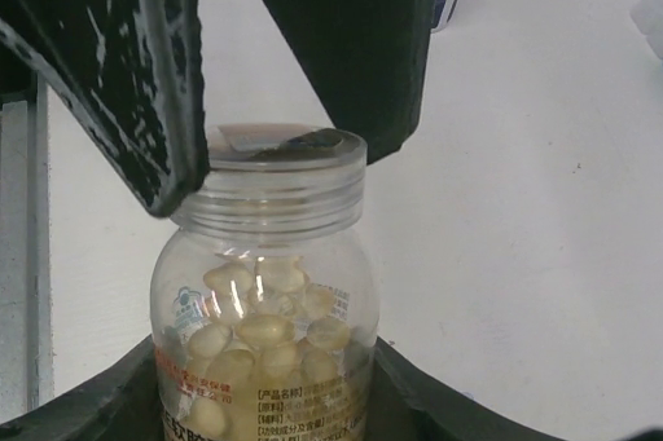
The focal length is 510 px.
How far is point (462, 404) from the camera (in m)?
0.091
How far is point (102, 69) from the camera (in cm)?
7.2
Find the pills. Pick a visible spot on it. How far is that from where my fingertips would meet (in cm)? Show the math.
Where the fingertips would meet: pixel (266, 340), depth ~ 14.9 cm
Pills: pixel (250, 336), depth ~ 9.2 cm
Forward = object depth - fingertip depth = 9.2 - 14.9 = -5.7 cm
Right of the fingertips ~ -0.2 cm
Down from the fingertips ~ -0.7 cm
Distance = sqrt(forward**2 + right**2 + down**2) = sqrt((-5.7)**2 + (-0.2)**2 + (-0.7)**2) = 5.7 cm
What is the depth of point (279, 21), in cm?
12.2
